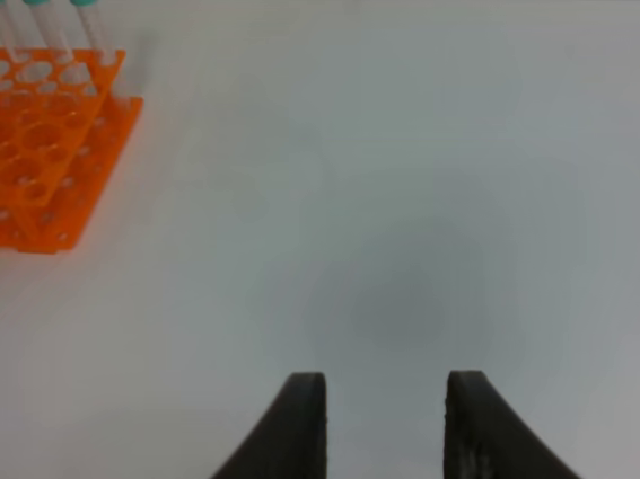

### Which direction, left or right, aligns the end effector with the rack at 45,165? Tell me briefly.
Pretty sure it's left.

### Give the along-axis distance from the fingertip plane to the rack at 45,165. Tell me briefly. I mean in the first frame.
Close to 12.5 in.

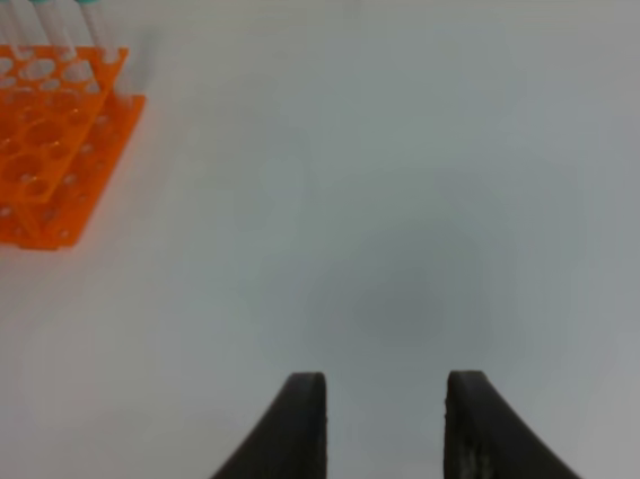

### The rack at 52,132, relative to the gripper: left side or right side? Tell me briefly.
The rack at 52,132? left.

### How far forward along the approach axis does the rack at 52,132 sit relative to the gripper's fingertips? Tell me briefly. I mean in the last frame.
13.7 in or so.

